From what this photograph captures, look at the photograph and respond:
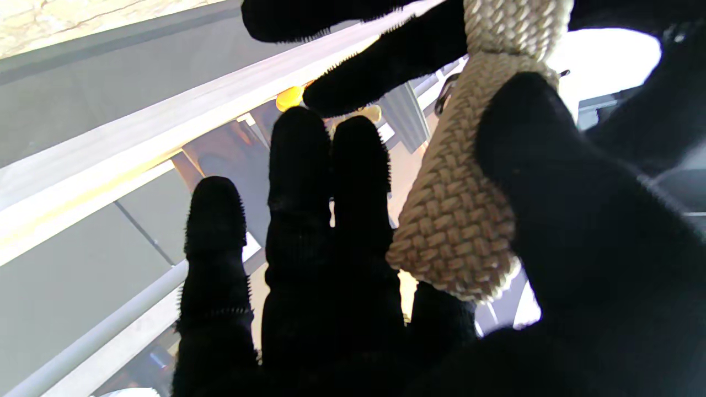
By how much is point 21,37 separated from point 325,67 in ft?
1.10

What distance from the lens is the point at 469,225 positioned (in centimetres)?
8.4

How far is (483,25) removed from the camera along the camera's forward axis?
9.6 centimetres

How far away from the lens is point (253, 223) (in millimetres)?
371

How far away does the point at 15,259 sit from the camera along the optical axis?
0.25 metres

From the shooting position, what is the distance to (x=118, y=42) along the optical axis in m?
0.32

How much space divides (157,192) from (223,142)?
9.3cm

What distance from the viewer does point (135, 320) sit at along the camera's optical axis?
0.29 m

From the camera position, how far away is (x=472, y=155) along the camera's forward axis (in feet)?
0.28

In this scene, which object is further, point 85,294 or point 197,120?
point 197,120

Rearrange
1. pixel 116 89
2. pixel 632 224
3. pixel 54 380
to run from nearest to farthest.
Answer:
1. pixel 632 224
2. pixel 54 380
3. pixel 116 89

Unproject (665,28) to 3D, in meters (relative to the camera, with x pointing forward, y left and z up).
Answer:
(0.080, -0.086, 0.047)

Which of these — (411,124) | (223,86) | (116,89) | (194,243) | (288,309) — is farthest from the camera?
(411,124)

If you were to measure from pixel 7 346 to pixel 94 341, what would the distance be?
5.7 cm

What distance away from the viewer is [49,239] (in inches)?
10.39

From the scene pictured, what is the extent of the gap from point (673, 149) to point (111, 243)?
15.13 inches

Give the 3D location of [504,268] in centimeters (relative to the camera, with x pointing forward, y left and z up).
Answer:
(8.3, -4.2, -1.9)

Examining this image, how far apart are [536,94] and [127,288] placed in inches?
14.14

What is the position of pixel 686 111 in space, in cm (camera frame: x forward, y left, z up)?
(7.2, -8.2, 2.1)

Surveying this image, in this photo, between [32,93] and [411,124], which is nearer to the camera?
[32,93]

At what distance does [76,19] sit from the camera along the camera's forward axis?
0.27m

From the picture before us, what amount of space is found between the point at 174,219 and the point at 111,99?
13.7 cm

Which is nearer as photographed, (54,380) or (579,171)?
(579,171)
